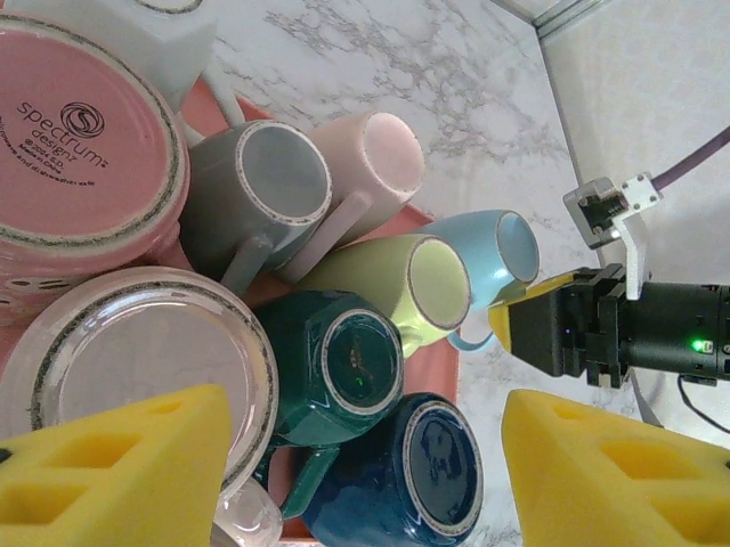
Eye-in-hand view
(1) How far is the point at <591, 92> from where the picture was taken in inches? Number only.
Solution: 30.3
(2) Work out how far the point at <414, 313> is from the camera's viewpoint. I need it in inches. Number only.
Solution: 9.6
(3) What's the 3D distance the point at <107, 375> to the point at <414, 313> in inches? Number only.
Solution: 6.1
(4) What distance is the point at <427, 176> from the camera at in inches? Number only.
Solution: 17.9
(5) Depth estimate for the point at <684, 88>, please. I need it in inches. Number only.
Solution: 26.4
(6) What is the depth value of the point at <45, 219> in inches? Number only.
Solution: 5.0
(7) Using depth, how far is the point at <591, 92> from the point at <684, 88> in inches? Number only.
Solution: 5.5
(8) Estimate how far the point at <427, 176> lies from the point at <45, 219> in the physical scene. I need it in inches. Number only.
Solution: 14.7
